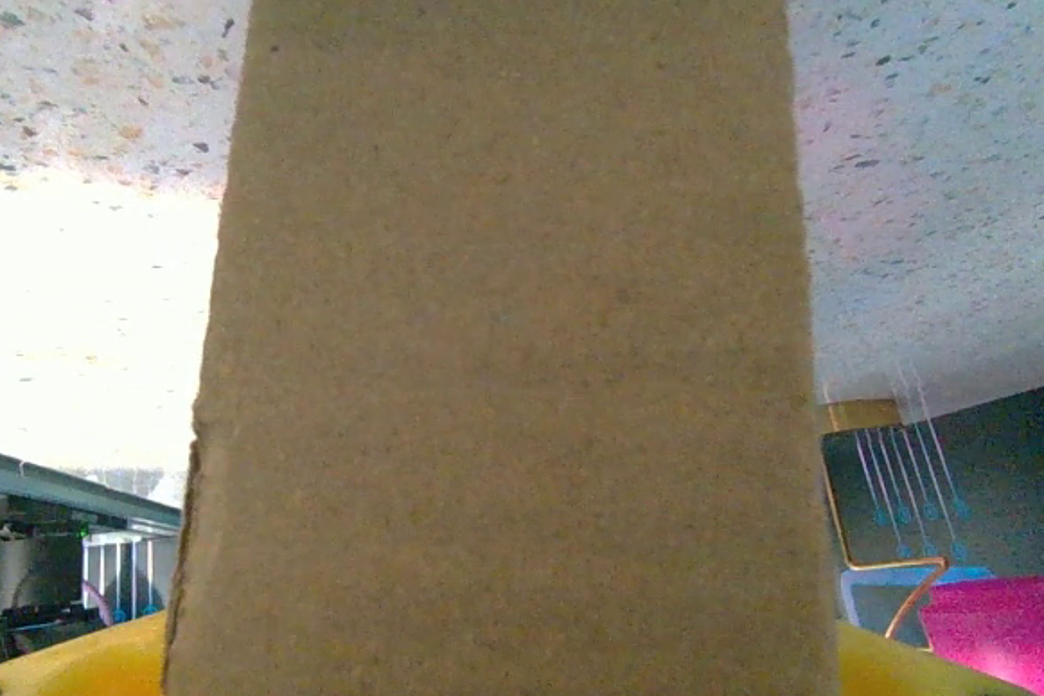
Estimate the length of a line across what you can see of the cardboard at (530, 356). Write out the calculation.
Actual size: about 5.0 cm
Edge pixels: (203, 356), (811, 356)
Size in the image = 811 - 203 = 608 px
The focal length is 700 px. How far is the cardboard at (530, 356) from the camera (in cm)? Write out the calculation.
Depth = focal length * actual size / size in the image = 700 * 5.0 / 608 = 5.8 cm
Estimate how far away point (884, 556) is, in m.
0.754
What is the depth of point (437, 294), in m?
0.059
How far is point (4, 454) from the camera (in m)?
0.335
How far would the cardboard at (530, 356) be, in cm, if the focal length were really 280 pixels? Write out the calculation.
Depth = focal length * actual size / size in the image = 280 * 5.0 / 608 = 2.3 cm
